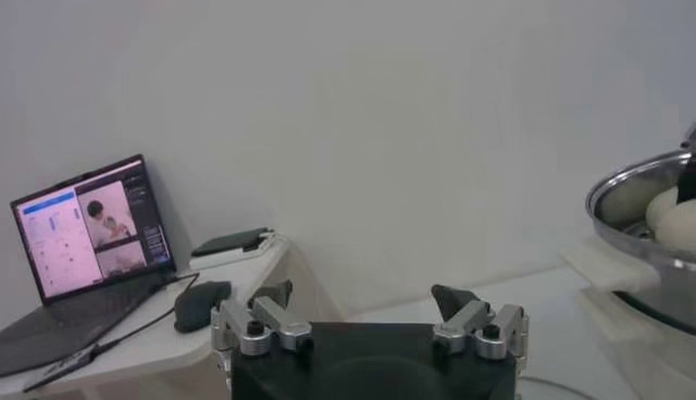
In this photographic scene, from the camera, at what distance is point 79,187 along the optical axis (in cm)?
75.1

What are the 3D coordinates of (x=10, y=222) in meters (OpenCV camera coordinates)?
(-0.787, 0.048, 0.821)

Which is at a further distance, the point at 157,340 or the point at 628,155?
the point at 628,155

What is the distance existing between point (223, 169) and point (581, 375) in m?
0.67

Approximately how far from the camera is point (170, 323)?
1.629 feet

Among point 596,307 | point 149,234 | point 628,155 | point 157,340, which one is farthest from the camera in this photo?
point 149,234

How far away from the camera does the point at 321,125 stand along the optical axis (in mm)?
666

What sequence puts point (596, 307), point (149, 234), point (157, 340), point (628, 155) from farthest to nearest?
point (149, 234) → point (628, 155) → point (157, 340) → point (596, 307)

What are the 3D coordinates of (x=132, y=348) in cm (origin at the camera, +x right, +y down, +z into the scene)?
(-28.7, 19.3, 46.6)

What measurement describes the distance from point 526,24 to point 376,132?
0.30 meters

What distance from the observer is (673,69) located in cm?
56.3

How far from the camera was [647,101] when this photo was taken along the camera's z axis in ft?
1.91

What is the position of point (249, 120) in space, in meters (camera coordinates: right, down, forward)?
(-0.192, -0.156, 0.684)

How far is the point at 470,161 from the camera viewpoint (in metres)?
0.64

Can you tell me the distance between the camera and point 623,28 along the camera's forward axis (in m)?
0.56

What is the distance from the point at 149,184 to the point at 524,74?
73.4cm

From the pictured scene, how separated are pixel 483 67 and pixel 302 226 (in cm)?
44.0

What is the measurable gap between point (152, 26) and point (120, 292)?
51.3 centimetres

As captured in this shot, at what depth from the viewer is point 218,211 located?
0.74 metres

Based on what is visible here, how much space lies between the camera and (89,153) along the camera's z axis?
753 millimetres

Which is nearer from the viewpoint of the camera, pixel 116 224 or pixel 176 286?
pixel 176 286

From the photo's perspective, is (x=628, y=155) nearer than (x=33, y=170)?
Yes

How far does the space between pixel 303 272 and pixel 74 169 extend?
547 millimetres
